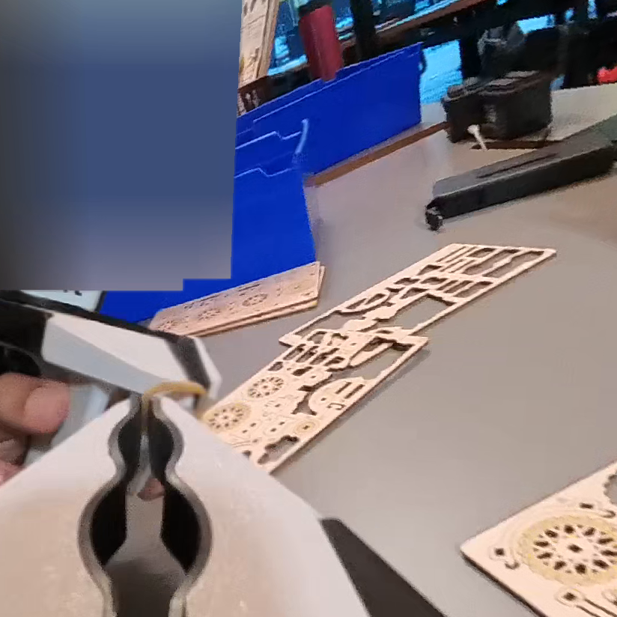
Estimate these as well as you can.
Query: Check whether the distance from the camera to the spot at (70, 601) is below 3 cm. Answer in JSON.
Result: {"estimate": false}
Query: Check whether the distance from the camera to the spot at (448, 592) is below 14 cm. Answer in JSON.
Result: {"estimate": false}
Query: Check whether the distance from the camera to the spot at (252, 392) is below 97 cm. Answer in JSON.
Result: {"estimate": true}
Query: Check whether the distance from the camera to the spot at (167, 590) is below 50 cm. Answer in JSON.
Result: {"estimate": true}
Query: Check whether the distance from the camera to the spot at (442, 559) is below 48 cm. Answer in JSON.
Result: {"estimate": true}
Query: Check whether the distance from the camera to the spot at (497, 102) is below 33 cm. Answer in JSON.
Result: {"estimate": false}
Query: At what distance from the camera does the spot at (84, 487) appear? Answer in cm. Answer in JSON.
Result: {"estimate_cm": 9.0}
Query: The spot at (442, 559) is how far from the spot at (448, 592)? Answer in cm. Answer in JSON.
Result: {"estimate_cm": 1.7}
